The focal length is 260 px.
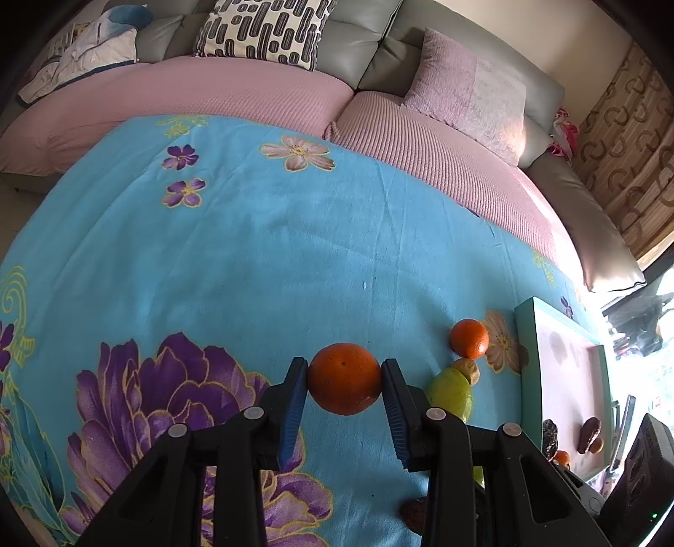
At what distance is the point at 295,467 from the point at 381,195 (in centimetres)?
26.9

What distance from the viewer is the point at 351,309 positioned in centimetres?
19.3

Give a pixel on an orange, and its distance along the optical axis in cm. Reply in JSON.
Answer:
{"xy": [344, 384], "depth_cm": 10.5}

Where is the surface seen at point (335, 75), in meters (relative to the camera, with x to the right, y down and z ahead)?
(-0.021, -0.705, 0.599)

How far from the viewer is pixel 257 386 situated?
143mm

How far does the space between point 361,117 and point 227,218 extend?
396 mm

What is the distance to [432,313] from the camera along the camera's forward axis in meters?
0.218

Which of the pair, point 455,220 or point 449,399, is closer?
point 449,399

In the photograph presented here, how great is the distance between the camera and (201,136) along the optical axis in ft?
0.748

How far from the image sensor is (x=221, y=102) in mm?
303

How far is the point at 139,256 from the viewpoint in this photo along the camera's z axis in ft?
0.488

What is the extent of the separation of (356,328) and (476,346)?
3.96 inches

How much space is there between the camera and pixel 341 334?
18.0 centimetres

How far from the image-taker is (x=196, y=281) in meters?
0.160

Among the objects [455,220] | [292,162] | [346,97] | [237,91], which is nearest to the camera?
[292,162]

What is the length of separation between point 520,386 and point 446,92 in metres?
0.702

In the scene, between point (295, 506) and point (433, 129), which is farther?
point (433, 129)

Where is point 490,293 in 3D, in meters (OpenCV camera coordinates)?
(0.172, -0.004, 0.263)
